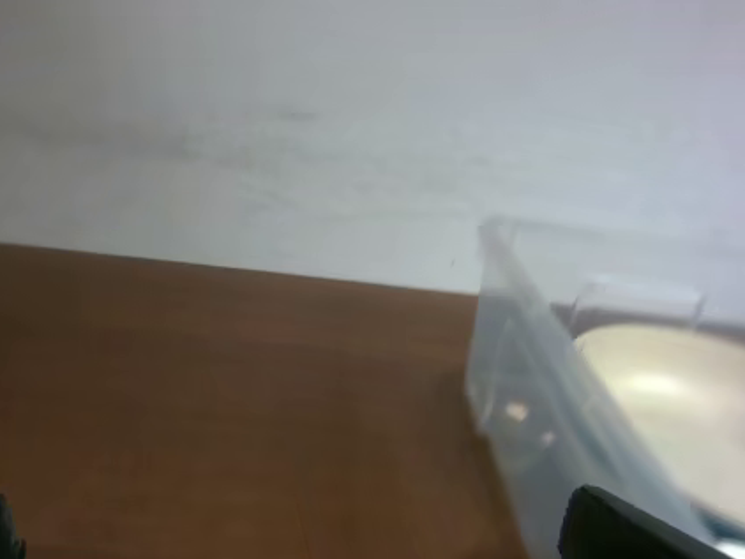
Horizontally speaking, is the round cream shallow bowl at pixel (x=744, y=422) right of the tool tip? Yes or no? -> yes
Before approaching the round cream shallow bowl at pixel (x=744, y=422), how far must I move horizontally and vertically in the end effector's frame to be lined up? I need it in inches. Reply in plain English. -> Go 12 inches right and 6 inches down.
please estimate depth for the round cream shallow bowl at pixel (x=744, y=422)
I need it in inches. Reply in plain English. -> Depth: 15 inches.
